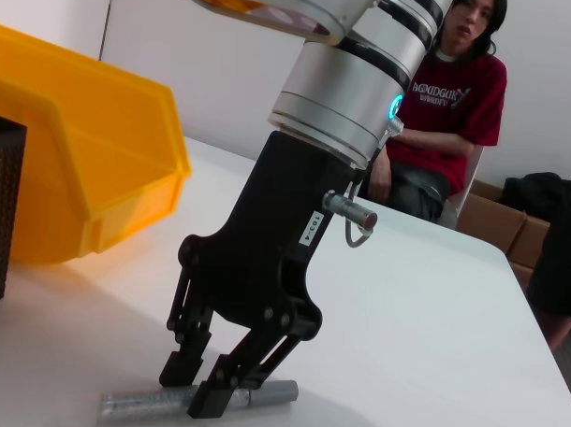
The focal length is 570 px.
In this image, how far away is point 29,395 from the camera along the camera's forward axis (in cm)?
27.9

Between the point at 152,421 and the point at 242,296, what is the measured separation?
8.0cm

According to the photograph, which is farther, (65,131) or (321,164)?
(65,131)

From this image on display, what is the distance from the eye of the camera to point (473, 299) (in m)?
0.561

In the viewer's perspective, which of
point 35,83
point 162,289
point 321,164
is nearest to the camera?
point 321,164

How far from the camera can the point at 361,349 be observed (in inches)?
16.18

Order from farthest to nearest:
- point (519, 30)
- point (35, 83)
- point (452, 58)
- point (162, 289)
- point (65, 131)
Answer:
1. point (519, 30)
2. point (452, 58)
3. point (35, 83)
4. point (162, 289)
5. point (65, 131)

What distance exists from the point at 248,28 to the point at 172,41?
0.108m

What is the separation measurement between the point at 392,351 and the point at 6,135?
293mm

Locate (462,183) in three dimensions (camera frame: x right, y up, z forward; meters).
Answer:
(0.674, 0.114, 2.180)

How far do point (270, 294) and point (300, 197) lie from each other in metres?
0.049

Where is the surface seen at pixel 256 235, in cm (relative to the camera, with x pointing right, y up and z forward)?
(-1.4, -1.1, 27.6)

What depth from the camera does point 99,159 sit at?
468mm

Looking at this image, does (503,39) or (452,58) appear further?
(503,39)

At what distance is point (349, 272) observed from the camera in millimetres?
531

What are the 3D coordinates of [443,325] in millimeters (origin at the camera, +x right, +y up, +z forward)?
(134, -96, 488)

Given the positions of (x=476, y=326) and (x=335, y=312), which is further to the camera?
(x=476, y=326)

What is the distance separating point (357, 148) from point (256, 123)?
53.4 cm

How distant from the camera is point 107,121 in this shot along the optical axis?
1.515 ft

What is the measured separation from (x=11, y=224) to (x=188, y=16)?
0.520m

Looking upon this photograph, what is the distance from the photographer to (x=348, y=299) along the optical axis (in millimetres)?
479

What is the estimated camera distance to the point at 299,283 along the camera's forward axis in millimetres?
286

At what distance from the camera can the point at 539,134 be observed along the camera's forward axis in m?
2.838
